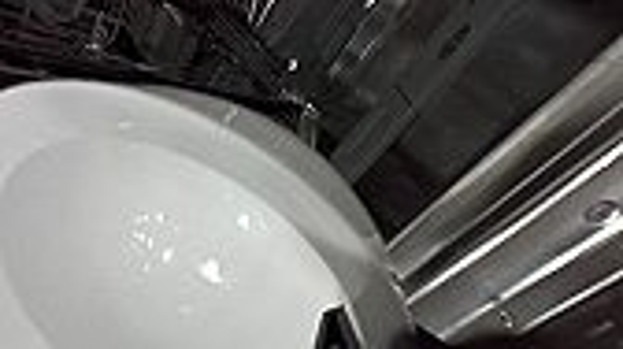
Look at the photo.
the spot at pixel [61, 224] z-depth (centimeters)	14.2
more distant of the spot at pixel [272, 306] / the spot at pixel [127, 324]	spot at pixel [127, 324]
measured depth of the spot at pixel [20, 142] (centimeters)	11.1
